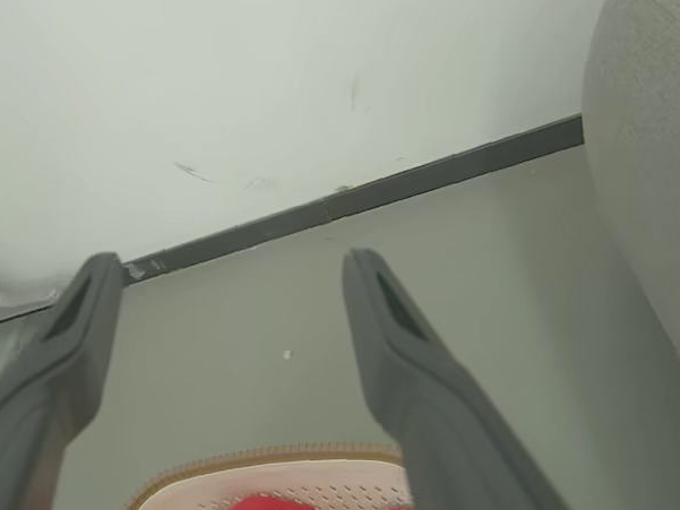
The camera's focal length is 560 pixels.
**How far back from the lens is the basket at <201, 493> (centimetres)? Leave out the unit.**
47.7

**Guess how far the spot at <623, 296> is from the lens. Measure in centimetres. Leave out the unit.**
63.1

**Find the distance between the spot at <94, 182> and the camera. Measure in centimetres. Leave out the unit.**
78.4

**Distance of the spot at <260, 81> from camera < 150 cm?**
yes

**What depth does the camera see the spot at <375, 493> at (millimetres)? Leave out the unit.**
463

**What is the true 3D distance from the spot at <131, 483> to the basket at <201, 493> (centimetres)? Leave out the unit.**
24.0

